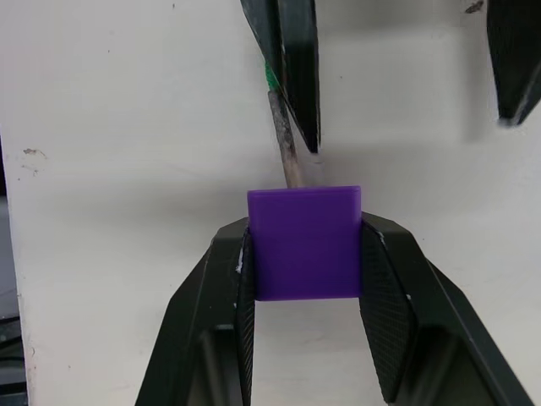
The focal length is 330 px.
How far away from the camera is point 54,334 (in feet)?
0.35

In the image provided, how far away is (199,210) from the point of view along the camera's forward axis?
0.11 metres

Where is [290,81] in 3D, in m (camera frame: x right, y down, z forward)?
(0.005, -0.029, 0.080)

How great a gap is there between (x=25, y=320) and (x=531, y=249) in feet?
0.56

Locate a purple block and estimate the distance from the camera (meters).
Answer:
(306, 243), 0.083 meters

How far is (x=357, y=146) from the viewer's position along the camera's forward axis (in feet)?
0.35

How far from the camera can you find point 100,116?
0.359ft

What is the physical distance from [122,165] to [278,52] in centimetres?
6.3

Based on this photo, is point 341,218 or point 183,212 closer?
point 341,218

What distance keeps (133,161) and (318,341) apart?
0.262 ft

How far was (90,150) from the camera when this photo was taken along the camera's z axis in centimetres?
10.9

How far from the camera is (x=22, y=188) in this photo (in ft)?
0.36

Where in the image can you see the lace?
(286, 151)

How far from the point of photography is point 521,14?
0.277ft

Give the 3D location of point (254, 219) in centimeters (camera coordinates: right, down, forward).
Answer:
(-0.4, 0.5, 8.4)

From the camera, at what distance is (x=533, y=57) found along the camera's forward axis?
0.273 ft

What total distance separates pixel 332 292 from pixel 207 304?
0.117ft

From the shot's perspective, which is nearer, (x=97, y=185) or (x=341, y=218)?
(x=341, y=218)
